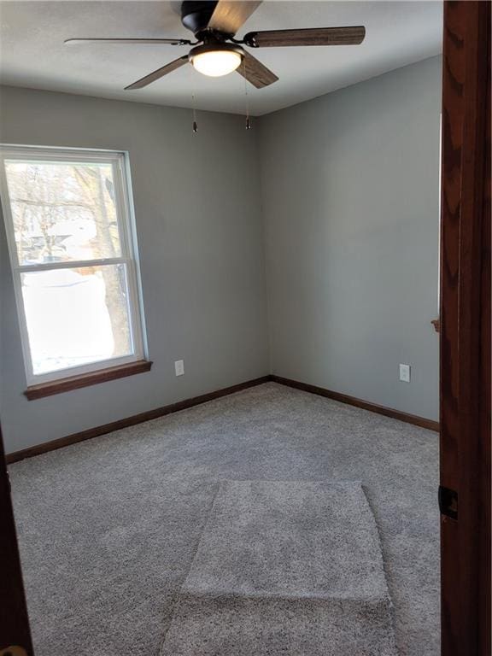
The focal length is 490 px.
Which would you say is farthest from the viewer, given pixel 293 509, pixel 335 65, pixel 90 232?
pixel 90 232

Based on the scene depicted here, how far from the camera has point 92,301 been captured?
359 cm

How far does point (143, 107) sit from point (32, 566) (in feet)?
10.1

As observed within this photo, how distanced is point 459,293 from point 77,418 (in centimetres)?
324

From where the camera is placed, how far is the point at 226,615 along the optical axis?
5.93ft

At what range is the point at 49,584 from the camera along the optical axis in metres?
2.04

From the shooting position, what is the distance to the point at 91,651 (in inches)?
66.5

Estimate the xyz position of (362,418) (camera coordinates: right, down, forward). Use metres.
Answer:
(0.87, 0.67, 3.62)

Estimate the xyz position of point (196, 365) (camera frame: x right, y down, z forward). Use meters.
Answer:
(-0.42, 0.32, 4.12)

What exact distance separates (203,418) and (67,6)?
9.05ft

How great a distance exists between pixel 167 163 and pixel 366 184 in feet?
5.01

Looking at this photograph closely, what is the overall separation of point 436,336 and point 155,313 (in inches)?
81.8

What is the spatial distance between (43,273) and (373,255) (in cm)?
233

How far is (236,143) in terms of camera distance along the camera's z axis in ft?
13.7

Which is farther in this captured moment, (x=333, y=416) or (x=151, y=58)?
(x=333, y=416)

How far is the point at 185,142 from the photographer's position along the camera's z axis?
12.7 ft

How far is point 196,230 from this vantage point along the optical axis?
400 centimetres

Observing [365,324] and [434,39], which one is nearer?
[434,39]

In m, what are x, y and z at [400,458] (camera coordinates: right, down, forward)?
(0.94, 0.79, 2.96)

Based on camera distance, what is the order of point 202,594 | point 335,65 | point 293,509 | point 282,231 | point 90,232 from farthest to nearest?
point 282,231 → point 90,232 → point 335,65 → point 293,509 → point 202,594

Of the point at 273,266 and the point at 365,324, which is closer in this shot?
the point at 365,324

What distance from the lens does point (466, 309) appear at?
715 mm

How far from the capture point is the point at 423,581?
193 centimetres
